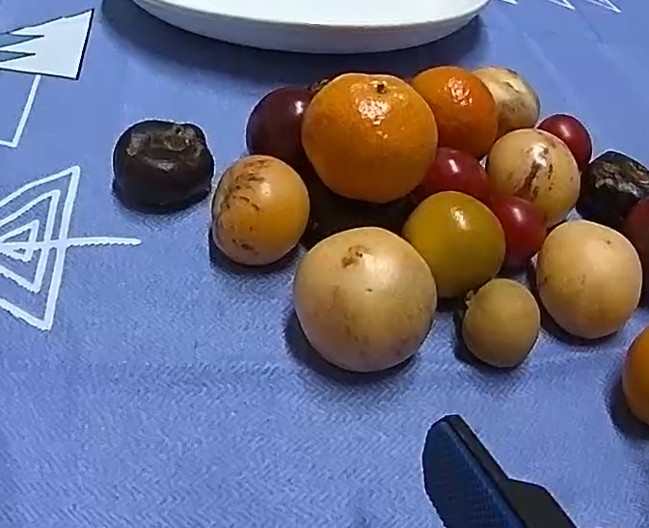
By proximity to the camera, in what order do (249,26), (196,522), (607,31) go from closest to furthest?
1. (196,522)
2. (249,26)
3. (607,31)

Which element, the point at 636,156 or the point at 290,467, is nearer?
the point at 290,467

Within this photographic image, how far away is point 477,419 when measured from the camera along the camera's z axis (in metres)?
0.18

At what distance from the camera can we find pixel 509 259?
0.720 feet

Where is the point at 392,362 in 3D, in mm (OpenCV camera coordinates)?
(22, 30, 181)

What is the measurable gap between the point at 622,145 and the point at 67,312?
11.73 inches

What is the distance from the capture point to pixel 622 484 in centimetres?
17.3

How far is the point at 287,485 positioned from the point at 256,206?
0.09 meters

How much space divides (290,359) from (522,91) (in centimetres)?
17.9

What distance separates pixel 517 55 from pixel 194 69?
20.7 cm

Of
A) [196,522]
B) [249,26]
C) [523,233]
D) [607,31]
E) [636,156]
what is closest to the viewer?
[196,522]

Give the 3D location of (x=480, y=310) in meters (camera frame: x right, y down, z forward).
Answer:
(0.052, 0.015, 0.192)

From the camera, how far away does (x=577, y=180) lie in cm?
23.7

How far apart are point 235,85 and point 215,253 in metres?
0.12

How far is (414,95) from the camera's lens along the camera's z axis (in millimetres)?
198

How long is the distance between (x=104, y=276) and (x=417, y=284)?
11.0 cm

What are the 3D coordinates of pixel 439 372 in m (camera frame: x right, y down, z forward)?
(0.039, 0.036, 0.195)

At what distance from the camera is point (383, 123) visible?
18.9 cm

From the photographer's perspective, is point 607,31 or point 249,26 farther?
point 607,31

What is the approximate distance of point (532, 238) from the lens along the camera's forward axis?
8.57 inches

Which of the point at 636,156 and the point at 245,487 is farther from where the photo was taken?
the point at 636,156

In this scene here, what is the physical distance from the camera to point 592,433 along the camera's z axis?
185mm

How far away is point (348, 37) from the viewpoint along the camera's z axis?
0.28 meters
